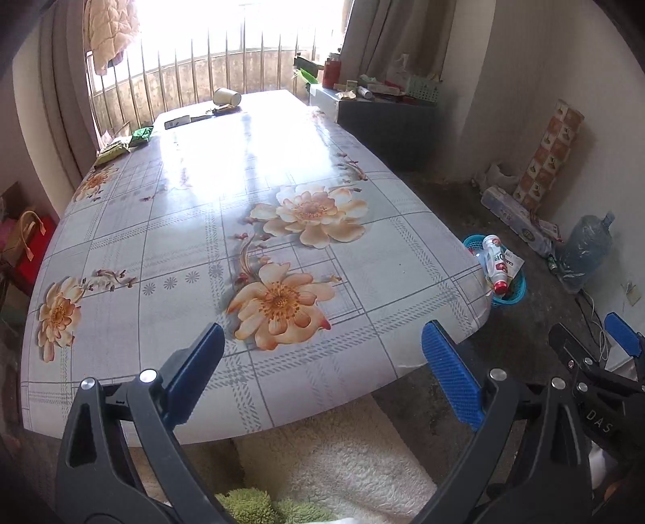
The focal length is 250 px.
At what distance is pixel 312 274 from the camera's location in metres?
0.226

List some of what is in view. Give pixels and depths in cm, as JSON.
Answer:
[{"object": "table", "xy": [194, 226], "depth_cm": 25.4}, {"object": "paper cup", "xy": [227, 96], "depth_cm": 65.1}]

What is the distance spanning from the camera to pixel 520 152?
1.122m

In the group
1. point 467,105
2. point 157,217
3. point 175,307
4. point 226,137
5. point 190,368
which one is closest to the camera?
point 190,368

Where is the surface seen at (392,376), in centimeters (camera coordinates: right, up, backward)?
(5.3, -9.2, -17.1)

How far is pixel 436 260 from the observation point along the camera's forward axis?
0.246 metres

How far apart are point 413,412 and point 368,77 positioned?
1348 mm

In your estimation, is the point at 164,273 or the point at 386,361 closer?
the point at 386,361

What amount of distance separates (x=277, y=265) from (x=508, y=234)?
1.315 metres

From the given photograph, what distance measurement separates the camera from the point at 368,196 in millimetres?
306

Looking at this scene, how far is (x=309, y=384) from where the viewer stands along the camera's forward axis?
0.163 meters

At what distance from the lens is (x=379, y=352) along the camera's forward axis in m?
0.182

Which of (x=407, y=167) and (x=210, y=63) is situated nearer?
(x=407, y=167)

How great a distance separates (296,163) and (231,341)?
0.270 m

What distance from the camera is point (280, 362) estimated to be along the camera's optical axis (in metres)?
0.171

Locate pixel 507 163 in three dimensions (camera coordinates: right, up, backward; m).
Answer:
(1.224, 0.624, -1.233)

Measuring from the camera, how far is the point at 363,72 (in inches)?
41.16

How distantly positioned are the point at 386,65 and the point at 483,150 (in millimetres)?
740
